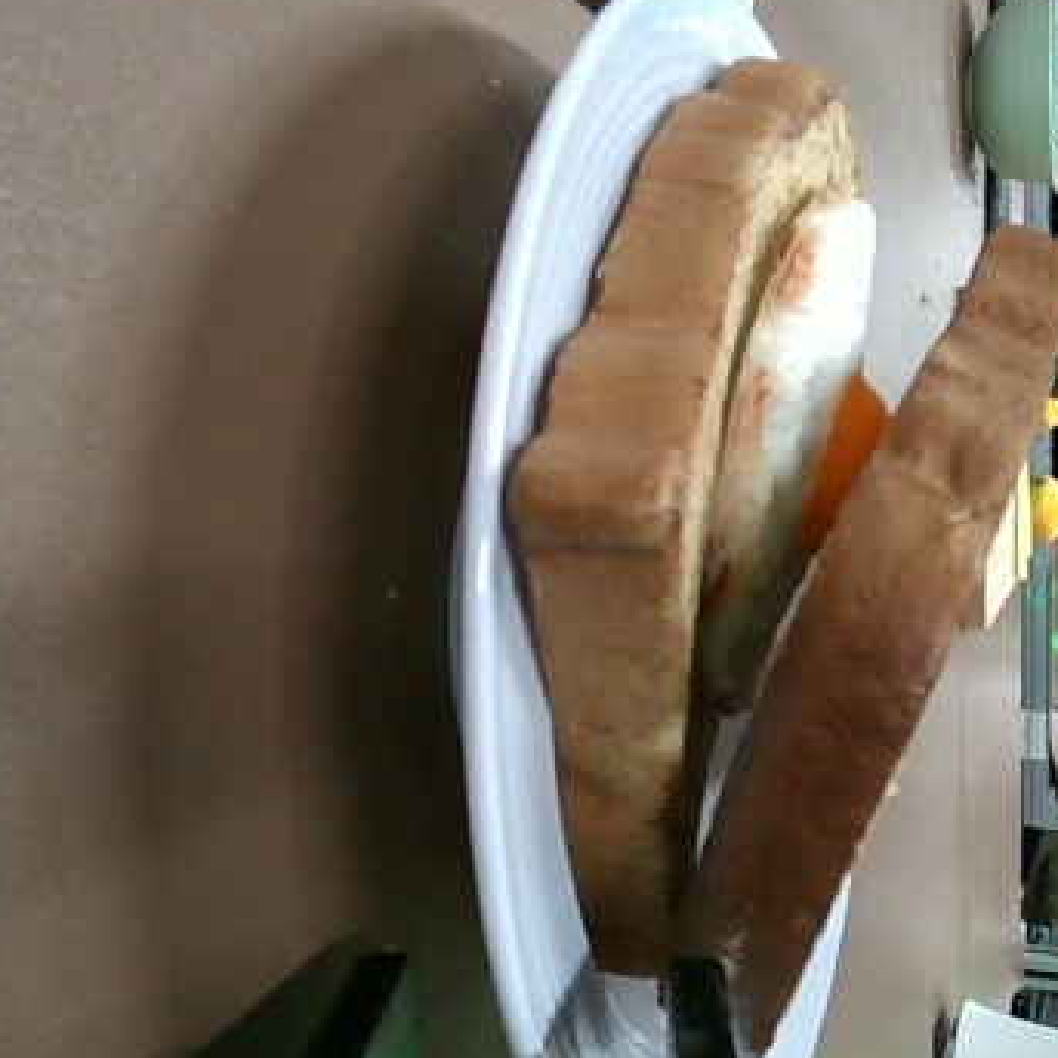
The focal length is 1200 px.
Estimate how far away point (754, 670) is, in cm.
19.3
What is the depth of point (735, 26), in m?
0.209
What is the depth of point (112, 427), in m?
0.125
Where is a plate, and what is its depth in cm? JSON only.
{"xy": [587, 1031], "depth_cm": 16.4}
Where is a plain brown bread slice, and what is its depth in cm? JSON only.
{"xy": [874, 621], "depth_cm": 14.9}
